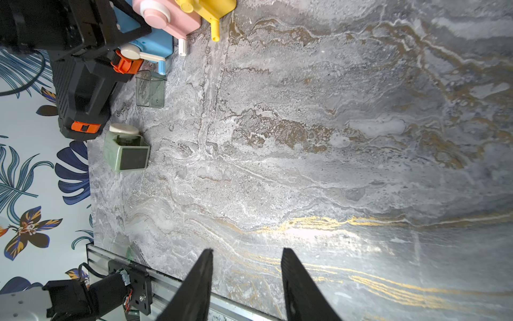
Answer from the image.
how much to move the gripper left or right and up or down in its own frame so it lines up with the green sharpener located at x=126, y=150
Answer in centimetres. left by 22.0 centimetres and down by 4.5 centimetres
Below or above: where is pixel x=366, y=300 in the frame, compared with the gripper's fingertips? below
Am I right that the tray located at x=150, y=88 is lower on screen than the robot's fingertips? no
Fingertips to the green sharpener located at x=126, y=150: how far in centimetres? 32.0 centimetres
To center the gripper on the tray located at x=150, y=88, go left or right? left
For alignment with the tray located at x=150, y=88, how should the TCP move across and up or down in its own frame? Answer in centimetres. left by 19.8 centimetres and up by 4.2 centimetres
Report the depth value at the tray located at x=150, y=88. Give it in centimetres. 35.9 centimetres
